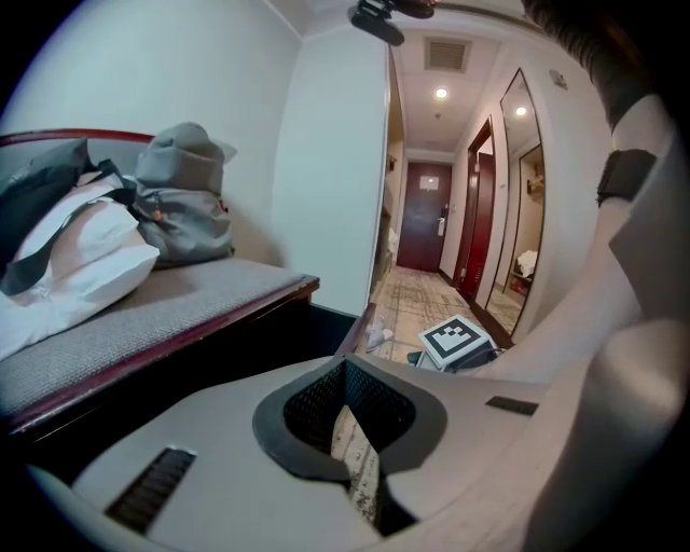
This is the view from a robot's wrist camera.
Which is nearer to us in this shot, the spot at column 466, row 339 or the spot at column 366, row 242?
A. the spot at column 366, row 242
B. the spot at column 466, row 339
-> B. the spot at column 466, row 339
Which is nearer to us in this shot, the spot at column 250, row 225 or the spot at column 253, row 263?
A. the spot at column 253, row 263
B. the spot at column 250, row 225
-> A. the spot at column 253, row 263
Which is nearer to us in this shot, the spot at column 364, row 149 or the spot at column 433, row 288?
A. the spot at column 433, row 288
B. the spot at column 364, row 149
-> B. the spot at column 364, row 149
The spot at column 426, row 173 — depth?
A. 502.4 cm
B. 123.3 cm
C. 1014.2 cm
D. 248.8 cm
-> D. 248.8 cm
